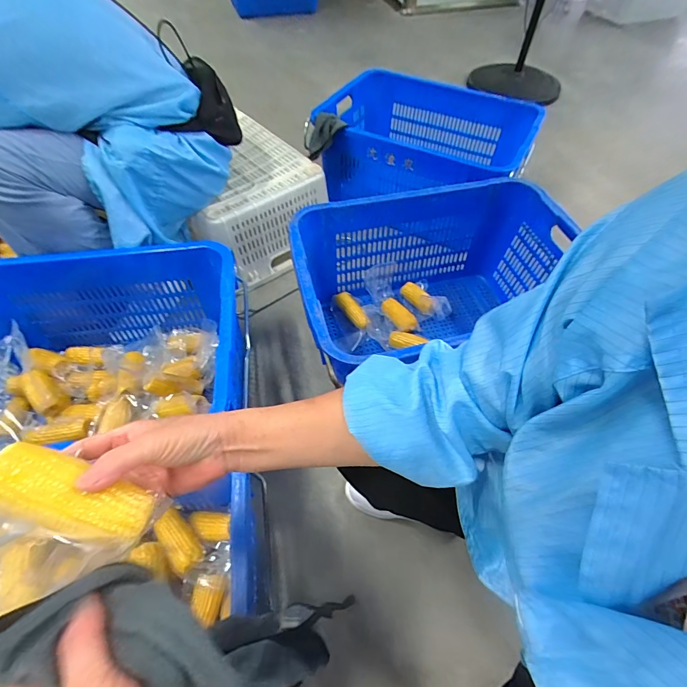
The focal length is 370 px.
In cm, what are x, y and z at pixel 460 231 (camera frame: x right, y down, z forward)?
(31.5, -30.1, 100.9)

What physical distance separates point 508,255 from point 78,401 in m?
1.113

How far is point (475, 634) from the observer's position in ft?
2.094

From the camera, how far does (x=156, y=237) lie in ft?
2.669

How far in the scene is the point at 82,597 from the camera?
0.242m

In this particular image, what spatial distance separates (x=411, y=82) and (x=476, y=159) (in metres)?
0.346

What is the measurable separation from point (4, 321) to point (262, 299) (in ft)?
1.866

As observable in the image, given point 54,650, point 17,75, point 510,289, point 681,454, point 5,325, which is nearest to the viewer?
point 681,454

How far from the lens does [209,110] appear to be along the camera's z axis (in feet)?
2.662

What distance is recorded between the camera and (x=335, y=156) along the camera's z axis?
112.1 cm

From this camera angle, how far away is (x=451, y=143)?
4.472 feet

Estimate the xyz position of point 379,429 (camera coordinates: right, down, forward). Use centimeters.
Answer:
(3.2, 7.7, 33.5)

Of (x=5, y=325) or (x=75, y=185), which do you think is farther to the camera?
(x=5, y=325)

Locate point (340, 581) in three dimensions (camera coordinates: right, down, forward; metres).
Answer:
(-0.005, 0.424, 0.669)

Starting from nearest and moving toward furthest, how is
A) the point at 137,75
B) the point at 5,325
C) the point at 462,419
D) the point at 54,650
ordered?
the point at 54,650 < the point at 462,419 < the point at 137,75 < the point at 5,325

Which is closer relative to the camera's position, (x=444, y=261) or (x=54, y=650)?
(x=54, y=650)

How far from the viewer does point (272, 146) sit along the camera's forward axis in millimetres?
1115

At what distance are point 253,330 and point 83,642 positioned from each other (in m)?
0.792

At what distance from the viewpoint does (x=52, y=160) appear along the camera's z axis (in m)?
0.664

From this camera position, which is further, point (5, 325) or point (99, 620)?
point (5, 325)

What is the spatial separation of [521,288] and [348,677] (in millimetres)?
919

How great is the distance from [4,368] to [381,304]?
89.6cm

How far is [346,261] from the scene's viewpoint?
3.192 feet
